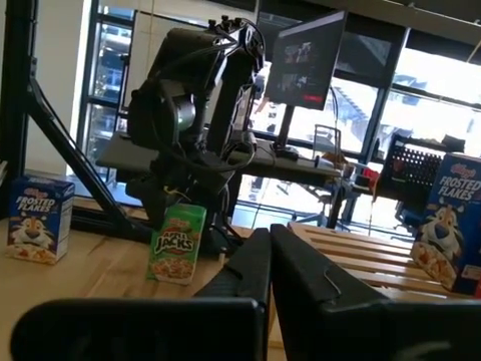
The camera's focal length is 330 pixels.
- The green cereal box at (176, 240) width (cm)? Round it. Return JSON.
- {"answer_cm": 7}
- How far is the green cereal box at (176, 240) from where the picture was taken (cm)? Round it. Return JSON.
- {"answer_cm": 50}
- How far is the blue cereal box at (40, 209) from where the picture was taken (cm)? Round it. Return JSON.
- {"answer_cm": 47}
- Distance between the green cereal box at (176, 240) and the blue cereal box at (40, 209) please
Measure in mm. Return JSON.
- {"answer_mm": 204}
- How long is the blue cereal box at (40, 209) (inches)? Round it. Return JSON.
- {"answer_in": 5}
